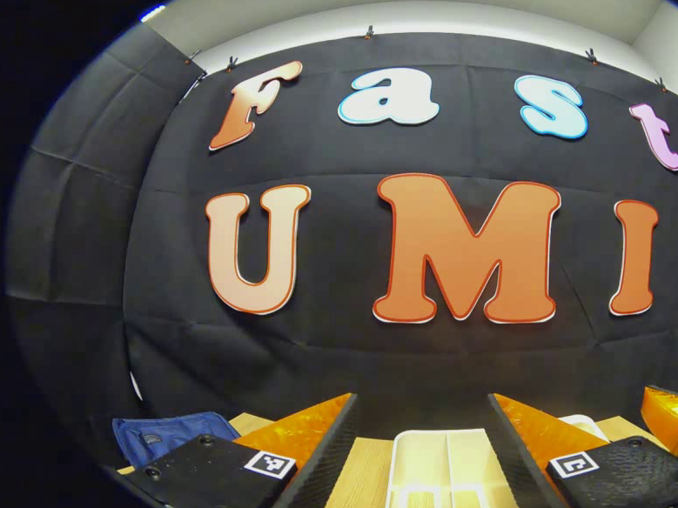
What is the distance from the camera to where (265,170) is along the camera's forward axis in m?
0.62

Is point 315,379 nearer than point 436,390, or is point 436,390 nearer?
point 436,390

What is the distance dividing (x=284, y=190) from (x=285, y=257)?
0.16 meters

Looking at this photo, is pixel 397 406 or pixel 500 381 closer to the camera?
pixel 500 381

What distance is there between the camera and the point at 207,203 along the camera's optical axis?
679mm

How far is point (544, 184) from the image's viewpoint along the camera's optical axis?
432 millimetres

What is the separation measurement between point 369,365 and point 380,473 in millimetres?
299

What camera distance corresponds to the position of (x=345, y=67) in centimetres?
59.5

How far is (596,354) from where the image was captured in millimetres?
385

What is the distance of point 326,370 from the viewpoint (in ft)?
1.90

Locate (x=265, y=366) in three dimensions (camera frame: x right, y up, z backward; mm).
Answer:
(-203, -312, -642)

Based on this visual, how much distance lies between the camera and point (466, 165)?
0.49 metres

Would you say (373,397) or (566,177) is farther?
(373,397)

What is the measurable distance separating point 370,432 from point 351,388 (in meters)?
0.17

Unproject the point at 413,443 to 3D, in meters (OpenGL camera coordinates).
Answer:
(0.103, -0.376, -0.369)

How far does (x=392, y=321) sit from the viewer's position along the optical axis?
522 millimetres

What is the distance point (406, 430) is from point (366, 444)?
124 mm

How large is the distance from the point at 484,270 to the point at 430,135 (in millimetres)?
335

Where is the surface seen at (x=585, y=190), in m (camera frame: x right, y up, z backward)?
(0.496, 0.167, -0.398)

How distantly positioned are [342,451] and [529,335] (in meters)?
0.52

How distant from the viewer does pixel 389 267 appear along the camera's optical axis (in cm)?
52.7
